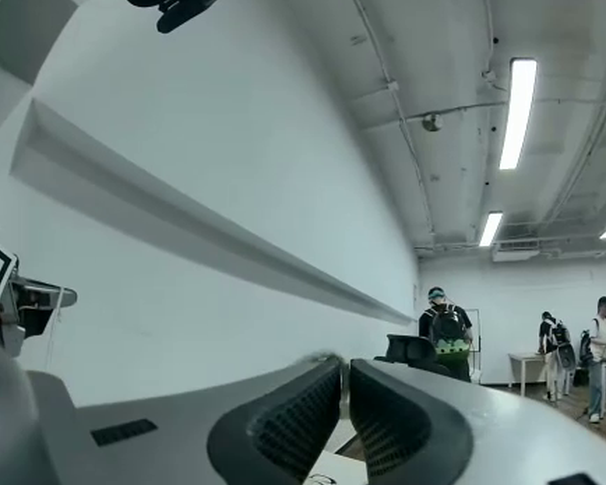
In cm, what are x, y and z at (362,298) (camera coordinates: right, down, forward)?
(56.6, 54.5, 192.7)

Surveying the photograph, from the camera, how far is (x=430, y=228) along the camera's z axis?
3474 millimetres

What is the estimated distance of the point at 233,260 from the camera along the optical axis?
0.941 metres

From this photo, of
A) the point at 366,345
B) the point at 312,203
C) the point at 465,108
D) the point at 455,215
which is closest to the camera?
the point at 312,203

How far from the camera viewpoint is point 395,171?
2533 mm

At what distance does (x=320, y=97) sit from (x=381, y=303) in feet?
6.776

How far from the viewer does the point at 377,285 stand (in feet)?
6.560

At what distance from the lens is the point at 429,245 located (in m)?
4.147

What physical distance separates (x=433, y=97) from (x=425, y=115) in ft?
0.965

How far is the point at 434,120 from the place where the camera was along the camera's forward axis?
1463 mm

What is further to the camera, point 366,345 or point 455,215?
point 455,215

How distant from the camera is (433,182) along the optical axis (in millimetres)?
2654

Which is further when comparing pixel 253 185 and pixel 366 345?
pixel 366 345

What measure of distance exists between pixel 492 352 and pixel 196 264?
5435mm

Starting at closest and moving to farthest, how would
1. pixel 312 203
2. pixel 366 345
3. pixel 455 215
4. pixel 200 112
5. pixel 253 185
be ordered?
pixel 200 112
pixel 253 185
pixel 312 203
pixel 366 345
pixel 455 215

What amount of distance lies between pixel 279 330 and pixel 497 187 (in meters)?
3.608

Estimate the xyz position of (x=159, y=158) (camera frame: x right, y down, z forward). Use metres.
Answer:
(-0.428, -0.246, 0.563)

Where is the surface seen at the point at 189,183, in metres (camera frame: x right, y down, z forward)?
(-0.363, -0.185, 0.638)

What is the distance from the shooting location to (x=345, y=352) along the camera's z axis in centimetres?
167.6

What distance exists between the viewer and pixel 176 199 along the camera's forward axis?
0.673m

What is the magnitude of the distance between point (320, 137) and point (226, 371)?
1.413 meters

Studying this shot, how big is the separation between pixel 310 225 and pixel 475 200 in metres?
3.236

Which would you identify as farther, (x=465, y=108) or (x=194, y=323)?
(x=465, y=108)
